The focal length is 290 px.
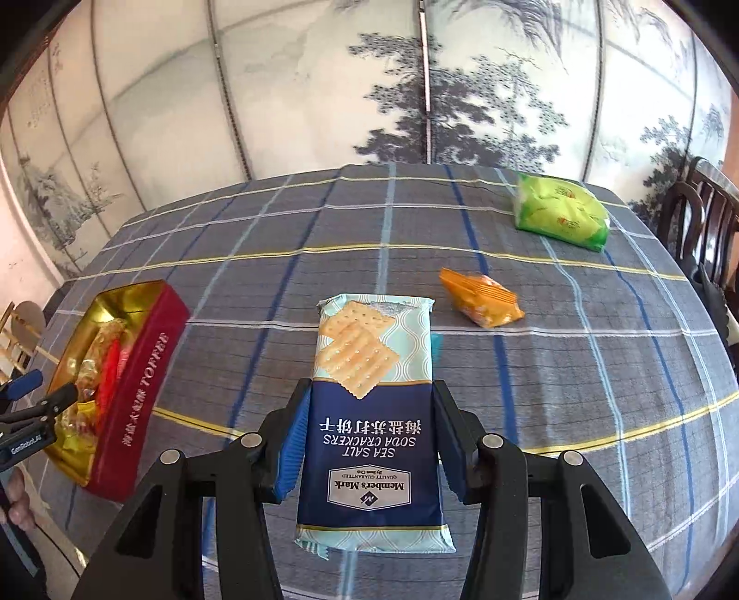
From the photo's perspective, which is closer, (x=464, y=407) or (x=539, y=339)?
(x=464, y=407)

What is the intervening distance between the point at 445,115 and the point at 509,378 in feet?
1.956

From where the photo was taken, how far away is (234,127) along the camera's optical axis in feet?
1.880

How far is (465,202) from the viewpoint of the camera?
379mm

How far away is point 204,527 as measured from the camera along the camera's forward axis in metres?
0.135

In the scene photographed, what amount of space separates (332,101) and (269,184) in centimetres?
25.8

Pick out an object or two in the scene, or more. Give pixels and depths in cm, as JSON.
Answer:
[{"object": "blue soda cracker pack", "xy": [369, 401], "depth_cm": 10.9}, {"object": "orange packet", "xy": [481, 300], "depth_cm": 21.6}, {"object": "tin", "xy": [139, 382], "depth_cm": 19.1}, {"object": "green bag", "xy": [559, 212], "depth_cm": 28.2}]

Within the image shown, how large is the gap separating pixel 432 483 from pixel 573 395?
0.169 metres

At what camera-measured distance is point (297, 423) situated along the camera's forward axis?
88mm

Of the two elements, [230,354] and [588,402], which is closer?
[588,402]

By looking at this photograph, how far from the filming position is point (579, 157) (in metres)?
0.551

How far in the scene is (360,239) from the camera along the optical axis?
0.334 meters

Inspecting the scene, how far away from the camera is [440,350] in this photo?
0.223 m

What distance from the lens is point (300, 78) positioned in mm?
475

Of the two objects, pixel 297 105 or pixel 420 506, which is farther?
pixel 297 105

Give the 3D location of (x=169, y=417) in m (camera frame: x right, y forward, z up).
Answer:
(-0.182, 0.198, -0.094)

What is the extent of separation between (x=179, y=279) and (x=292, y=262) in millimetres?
175

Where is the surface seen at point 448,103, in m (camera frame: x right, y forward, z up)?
(0.175, 0.493, 0.472)
